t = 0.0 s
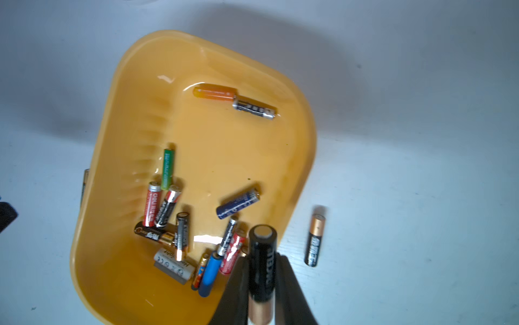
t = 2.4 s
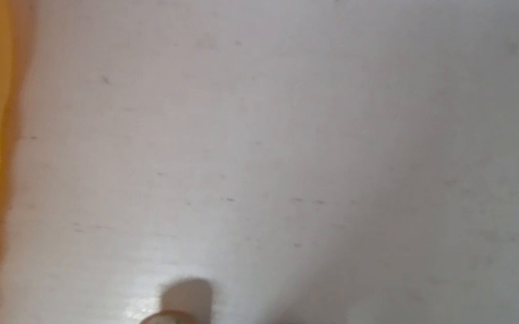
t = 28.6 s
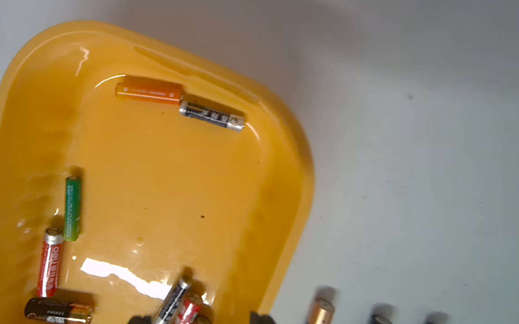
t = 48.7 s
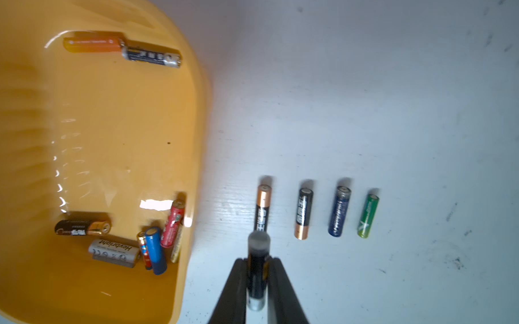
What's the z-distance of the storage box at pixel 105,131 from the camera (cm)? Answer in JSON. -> {"estimate_cm": 17.0}
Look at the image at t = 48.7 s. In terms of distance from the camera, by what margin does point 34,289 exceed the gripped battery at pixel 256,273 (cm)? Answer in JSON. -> {"estimate_cm": 8.5}
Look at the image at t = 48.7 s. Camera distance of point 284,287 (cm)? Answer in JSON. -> {"estimate_cm": 7.3}
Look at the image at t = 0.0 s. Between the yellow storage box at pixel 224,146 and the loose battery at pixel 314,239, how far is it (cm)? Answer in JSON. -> {"estimate_cm": 12.7}
